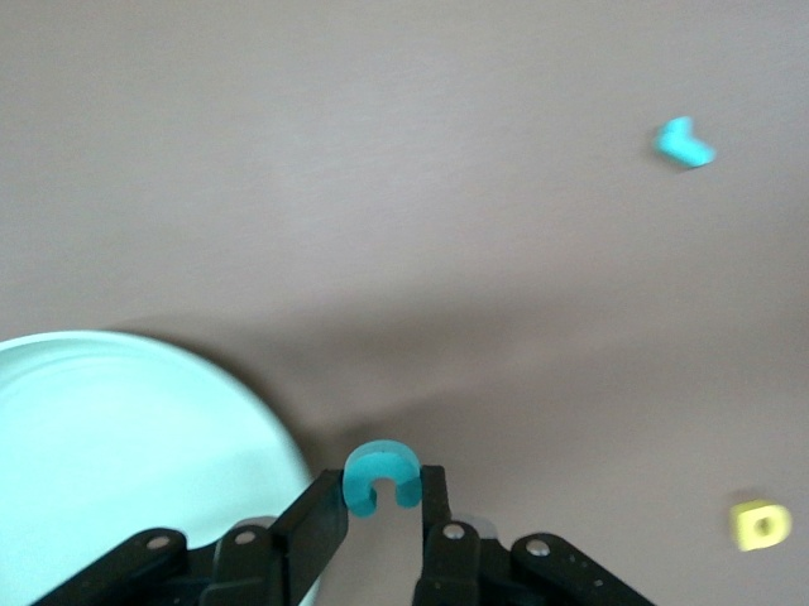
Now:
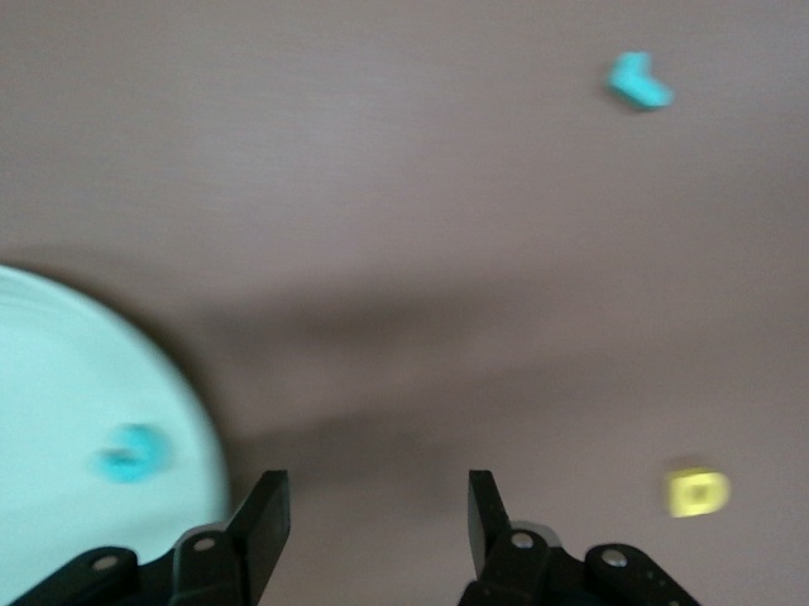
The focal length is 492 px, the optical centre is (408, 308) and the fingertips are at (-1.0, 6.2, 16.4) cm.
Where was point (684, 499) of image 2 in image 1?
[748, 532]
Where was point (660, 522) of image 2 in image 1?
[727, 555]
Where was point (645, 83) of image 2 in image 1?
[689, 144]
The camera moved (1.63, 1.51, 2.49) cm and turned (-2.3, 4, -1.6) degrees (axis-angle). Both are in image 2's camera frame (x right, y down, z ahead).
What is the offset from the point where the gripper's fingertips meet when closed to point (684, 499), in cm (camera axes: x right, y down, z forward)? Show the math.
Same point in image 1: (748, 532)
Lens distortion: small
Without the rotation = (748, 532) rotated by (2.3, -4, 1.6) degrees = (689, 508)
Disparity in y = 508 - 499 = 9 px, too small to triangulate
Depth by eye ≈ 25.7 cm
Right of the camera ≈ 14.6 cm
Down from the camera ≈ 10.1 cm
Offset = (right, down, depth) - fingertips = (14.6, 10.1, 25.7) - (-1.0, 6.2, 16.4) = (15.6, 3.9, 9.3) cm
Between the fingers? no
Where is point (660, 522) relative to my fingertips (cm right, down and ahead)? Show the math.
Same point in image 1: (727, 555)
Lens distortion: small
Without the rotation = (727, 555) rotated by (2.3, -4, 1.6) degrees = (669, 529)
Disparity in x = 669 - 660 = 9 px, too small to triangulate
Depth by eye ≈ 26.2 cm
Right of the camera ≈ 13.6 cm
Down from the camera ≈ 11.5 cm
Offset = (right, down, depth) - fingertips = (13.6, 11.5, 26.2) - (-1.0, 6.2, 16.4) = (14.6, 5.3, 9.8) cm
Between the fingers? no
